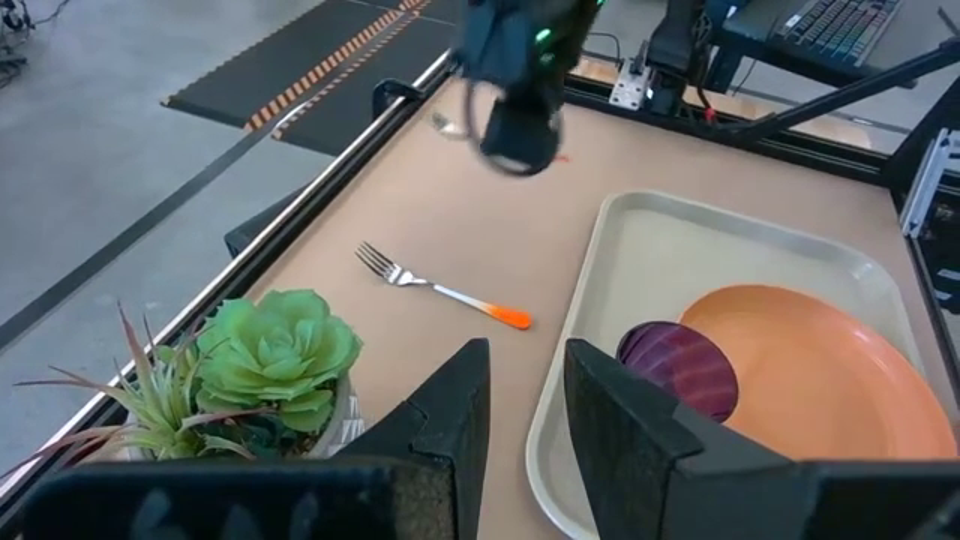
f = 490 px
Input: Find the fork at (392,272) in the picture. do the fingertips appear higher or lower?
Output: lower
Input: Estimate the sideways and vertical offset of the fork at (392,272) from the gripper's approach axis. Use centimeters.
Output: 11.5 to the left, 12.8 down
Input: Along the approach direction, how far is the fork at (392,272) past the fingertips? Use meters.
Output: 0.415
